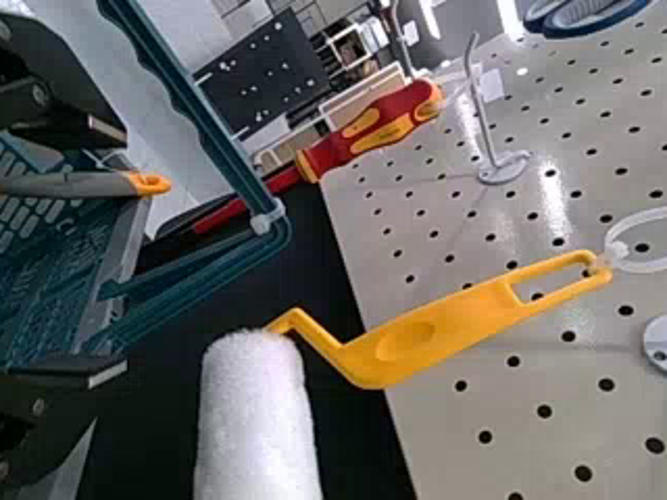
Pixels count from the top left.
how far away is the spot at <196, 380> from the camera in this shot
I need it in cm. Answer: Around 36.8 centimetres
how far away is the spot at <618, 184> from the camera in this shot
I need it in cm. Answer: Around 27.5 centimetres
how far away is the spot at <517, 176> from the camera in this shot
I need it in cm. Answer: Around 32.1 centimetres
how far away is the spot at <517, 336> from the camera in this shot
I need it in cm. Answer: Around 23.8 centimetres
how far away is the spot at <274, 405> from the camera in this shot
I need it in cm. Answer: Around 15.9 centimetres
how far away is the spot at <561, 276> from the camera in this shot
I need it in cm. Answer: Around 25.0 centimetres
